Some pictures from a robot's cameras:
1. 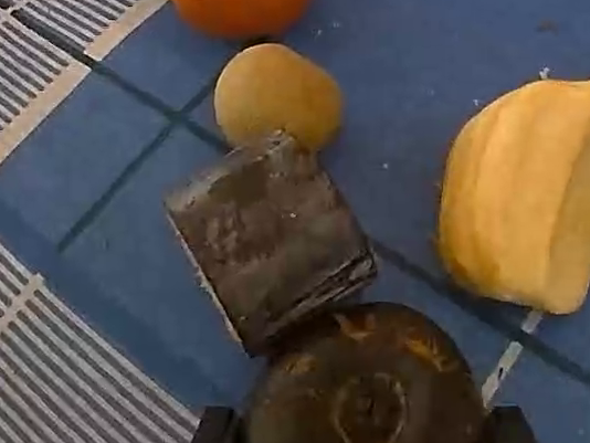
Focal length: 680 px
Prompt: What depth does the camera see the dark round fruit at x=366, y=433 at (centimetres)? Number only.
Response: 10

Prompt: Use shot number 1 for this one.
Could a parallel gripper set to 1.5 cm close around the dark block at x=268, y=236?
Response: no

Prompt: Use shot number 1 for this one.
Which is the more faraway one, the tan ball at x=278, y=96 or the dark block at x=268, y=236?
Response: tan ball

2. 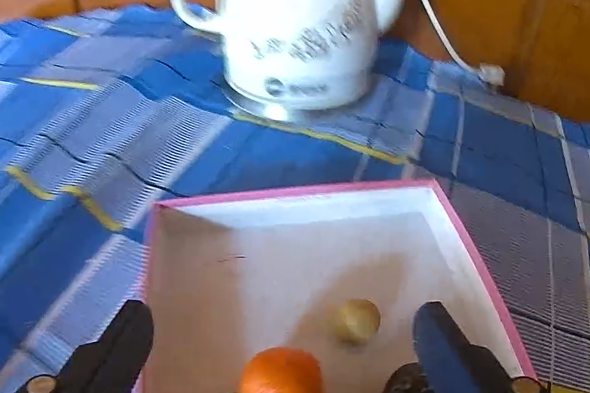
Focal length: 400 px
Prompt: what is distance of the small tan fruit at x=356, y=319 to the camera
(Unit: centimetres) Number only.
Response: 20

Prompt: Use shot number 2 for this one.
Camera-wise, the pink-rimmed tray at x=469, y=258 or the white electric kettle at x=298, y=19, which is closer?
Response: pink-rimmed tray

